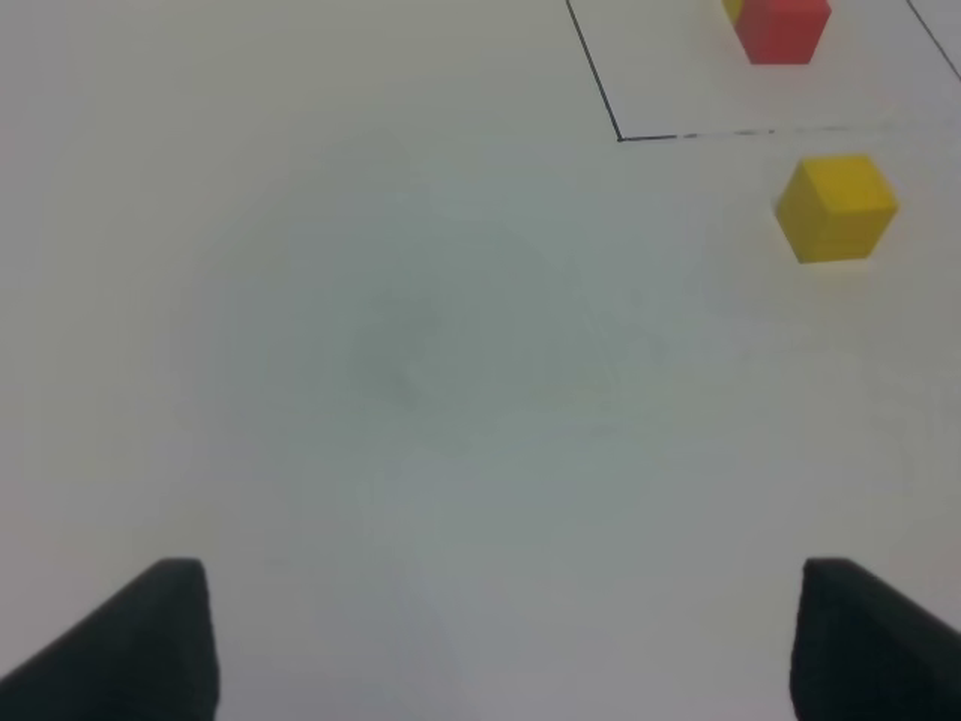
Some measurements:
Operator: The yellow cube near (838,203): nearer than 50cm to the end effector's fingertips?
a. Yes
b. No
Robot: a.
